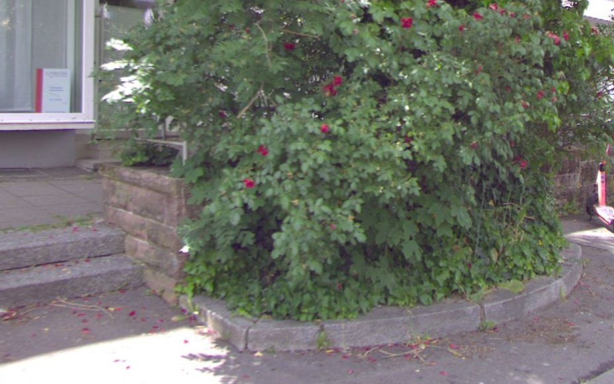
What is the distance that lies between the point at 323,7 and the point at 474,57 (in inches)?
41.5

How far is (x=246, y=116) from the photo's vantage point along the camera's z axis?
4.24 metres

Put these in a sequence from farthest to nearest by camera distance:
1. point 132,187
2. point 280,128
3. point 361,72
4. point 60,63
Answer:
point 60,63 > point 132,187 > point 361,72 > point 280,128

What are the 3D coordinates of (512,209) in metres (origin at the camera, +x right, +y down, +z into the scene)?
(1.74, 0.13, 5.63)

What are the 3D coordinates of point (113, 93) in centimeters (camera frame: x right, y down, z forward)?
(-119, -58, 398)

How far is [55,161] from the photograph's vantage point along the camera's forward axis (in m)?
7.85

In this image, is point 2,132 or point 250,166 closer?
point 250,166

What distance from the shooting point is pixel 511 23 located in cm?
386

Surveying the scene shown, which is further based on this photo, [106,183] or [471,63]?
[106,183]

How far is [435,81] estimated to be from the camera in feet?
11.9

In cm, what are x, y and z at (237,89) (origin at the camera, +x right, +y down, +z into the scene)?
(-45, -64, 417)

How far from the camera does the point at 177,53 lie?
4.27 metres

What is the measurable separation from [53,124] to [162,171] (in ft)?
10.7

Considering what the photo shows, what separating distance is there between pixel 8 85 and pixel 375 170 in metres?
5.44

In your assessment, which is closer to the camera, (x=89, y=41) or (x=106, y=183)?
(x=106, y=183)

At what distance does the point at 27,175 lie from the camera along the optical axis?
712cm

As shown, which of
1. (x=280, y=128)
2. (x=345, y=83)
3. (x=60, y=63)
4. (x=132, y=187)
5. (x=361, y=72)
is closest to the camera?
(x=280, y=128)

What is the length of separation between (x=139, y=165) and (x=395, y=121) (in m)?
2.07

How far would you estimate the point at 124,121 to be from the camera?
456 cm

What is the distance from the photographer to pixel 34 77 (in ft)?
25.0

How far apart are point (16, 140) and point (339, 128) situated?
17.2 feet

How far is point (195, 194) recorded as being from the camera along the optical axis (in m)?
4.18

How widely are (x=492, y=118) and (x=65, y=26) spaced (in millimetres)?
5852
